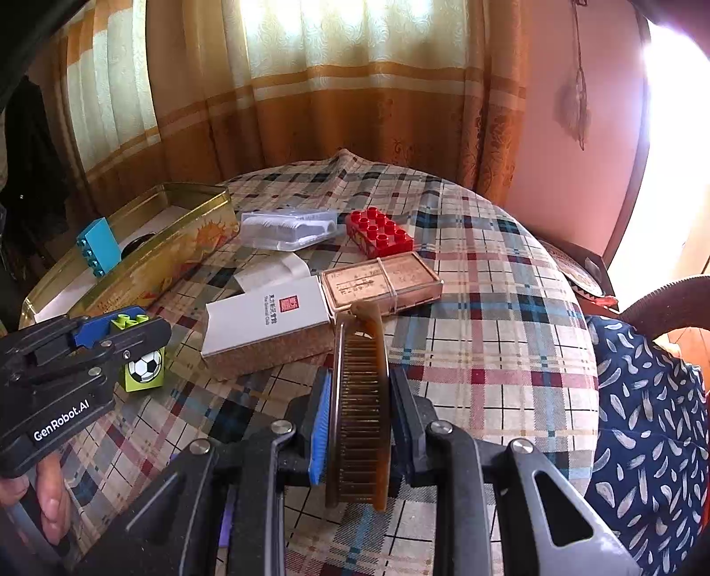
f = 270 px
1. What's the depth of the copper-coloured tin @ x=381, y=279 in this frame? Give it in millimetres. Tell me briefly.
It's roughly 172 mm from the lens.
2. The brown comb @ x=361, y=408 — depth? Give it in millimetres. Tell me briefly.
Around 101 mm.
3. At what distance from the camera does the red brick @ x=379, y=233 appear? Give it in millimetres. Tell me briefly.
Estimated at 211 mm.
4. How much distance lies between the copper-coloured tin @ x=381, y=279 and the brown comb @ x=361, y=408, point to point? Give it in millimetres. Tell me briefly.
Estimated: 92 mm.
